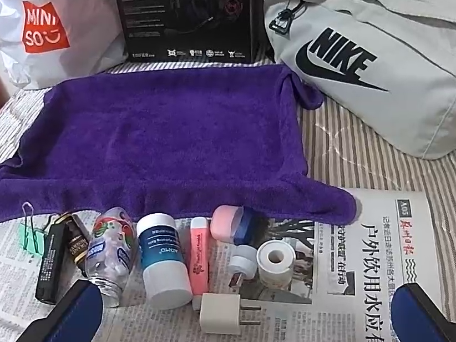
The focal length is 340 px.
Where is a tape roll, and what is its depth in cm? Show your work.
Position in the image: (276, 260)
Edge pixels: (273, 289), (277, 240)
Size in the image = sqrt((277 - 273)^2 + (289 - 240)^2) = 49 px
Physical size ≈ 4.0 cm
Depth = focal length * physical size / size in the image = 340 * 4.0 / 49 = 27.8 cm
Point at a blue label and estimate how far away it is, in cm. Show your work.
Position in the image: (157, 255)
Edge pixels: (140, 250), (178, 241)
Size in the image = sqrt((178 - 140)^2 + (250 - 241)^2) = 39 px
Physical size ≈ 3.2 cm
Depth = focal length * physical size / size in the image = 340 * 3.2 / 39 = 27.9 cm
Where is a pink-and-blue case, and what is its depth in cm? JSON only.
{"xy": [232, 225], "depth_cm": 29.2}
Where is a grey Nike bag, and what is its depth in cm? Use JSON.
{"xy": [412, 59], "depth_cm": 30.2}
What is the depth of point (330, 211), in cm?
30.4
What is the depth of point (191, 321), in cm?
25.2
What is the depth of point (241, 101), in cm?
43.3
